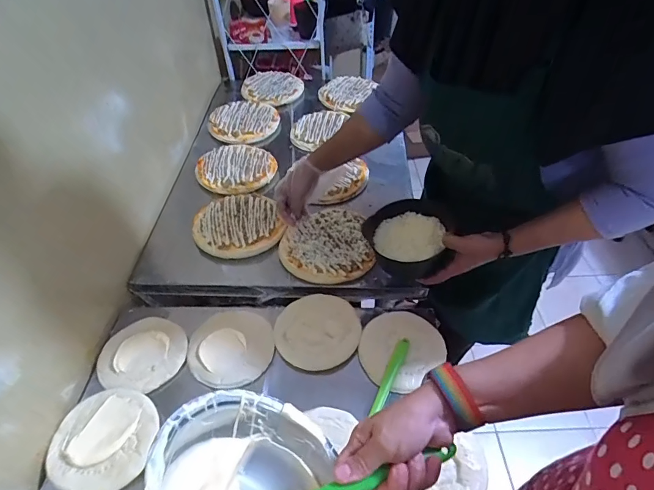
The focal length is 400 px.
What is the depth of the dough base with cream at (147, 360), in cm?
70.2
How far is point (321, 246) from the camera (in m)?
0.843
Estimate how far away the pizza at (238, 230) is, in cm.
91.4
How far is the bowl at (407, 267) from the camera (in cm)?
71.4
